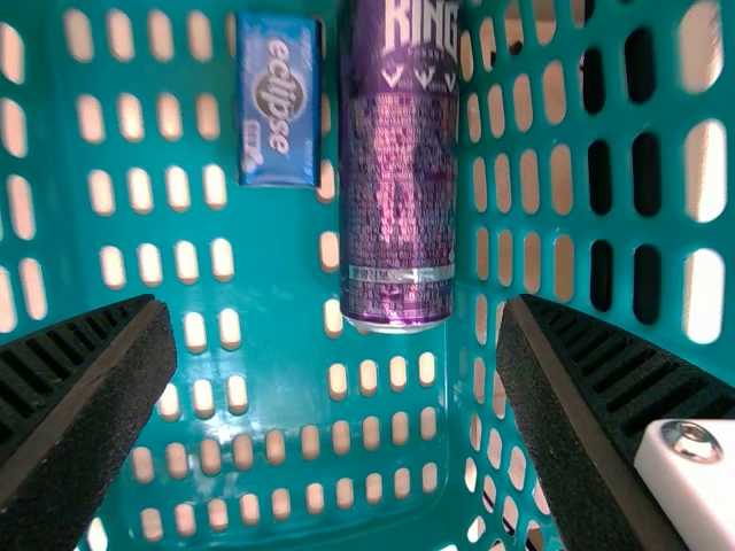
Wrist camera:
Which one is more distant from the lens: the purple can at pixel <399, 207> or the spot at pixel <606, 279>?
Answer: the purple can at pixel <399, 207>
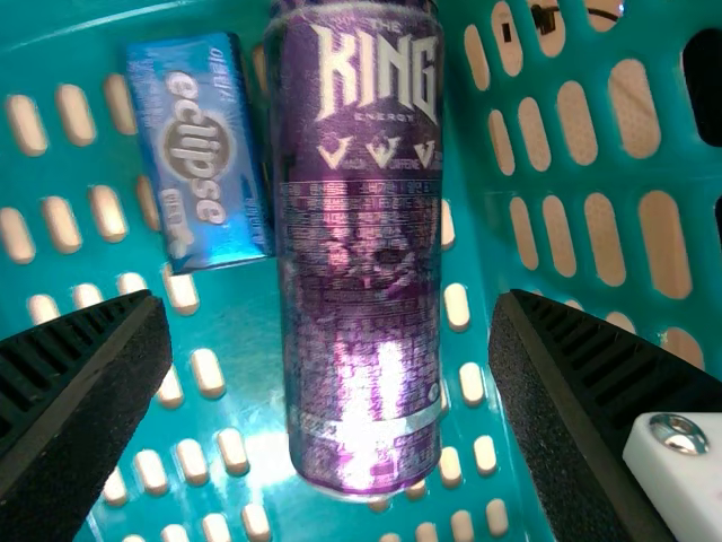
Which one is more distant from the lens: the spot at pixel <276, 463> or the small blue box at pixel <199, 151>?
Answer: the spot at pixel <276, 463>
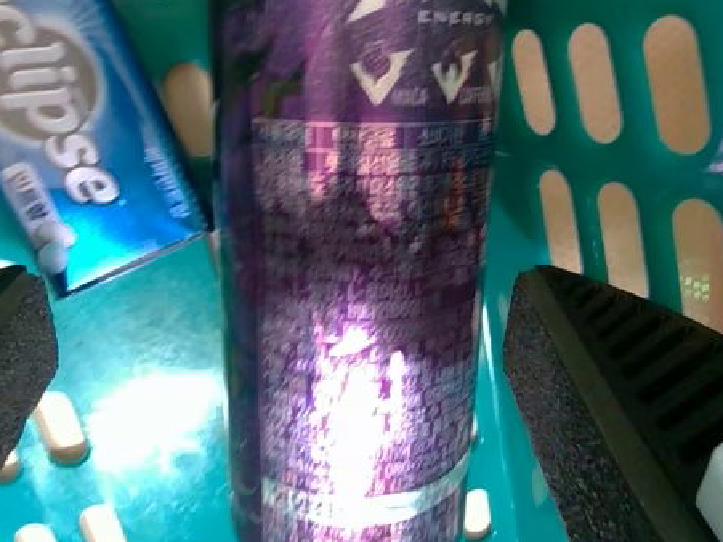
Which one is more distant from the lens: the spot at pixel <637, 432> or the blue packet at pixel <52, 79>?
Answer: the blue packet at pixel <52, 79>
